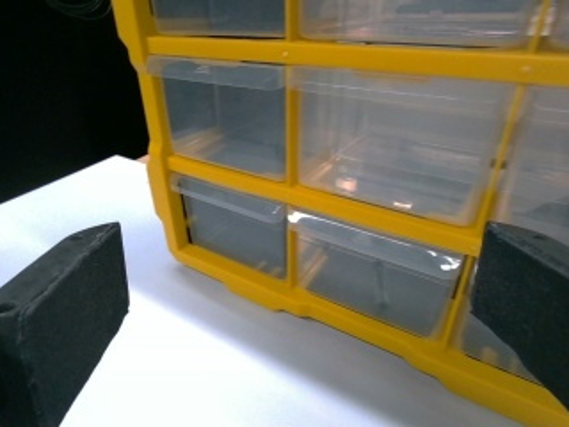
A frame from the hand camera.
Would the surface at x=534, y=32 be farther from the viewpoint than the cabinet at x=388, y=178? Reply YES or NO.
NO.
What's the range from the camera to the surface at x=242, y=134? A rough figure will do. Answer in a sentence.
The surface at x=242, y=134 sits about 28 cm away.
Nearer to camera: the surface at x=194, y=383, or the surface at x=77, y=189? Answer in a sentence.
The surface at x=194, y=383 is closer to the camera.
